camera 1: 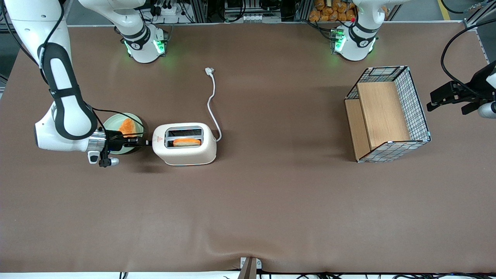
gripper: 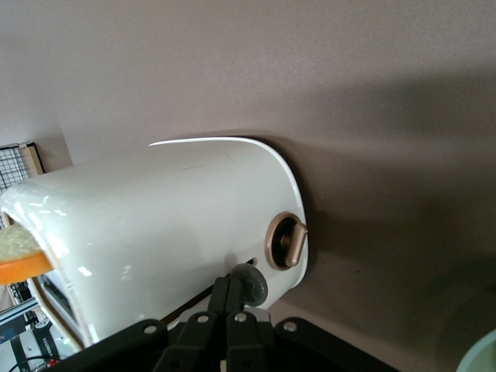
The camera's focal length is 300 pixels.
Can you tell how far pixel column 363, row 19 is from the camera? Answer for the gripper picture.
About 0.168 meters.
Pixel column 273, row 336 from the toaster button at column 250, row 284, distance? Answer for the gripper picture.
About 0.053 meters.
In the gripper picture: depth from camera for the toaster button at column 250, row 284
About 0.152 meters.
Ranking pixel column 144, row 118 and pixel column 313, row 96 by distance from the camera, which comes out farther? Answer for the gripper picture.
Pixel column 144, row 118.
